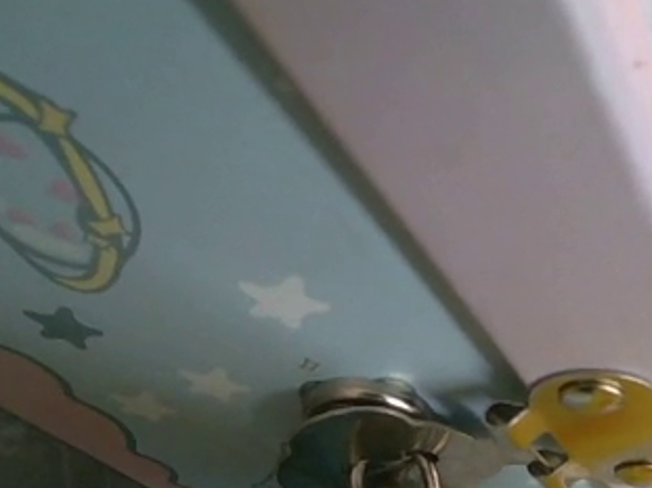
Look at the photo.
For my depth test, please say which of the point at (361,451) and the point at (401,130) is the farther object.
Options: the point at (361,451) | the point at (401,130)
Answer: the point at (361,451)
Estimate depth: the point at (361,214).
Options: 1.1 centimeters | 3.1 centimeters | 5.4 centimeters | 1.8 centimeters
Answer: 5.4 centimeters
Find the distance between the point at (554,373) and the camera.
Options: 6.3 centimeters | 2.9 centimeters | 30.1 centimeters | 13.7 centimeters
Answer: 6.3 centimeters
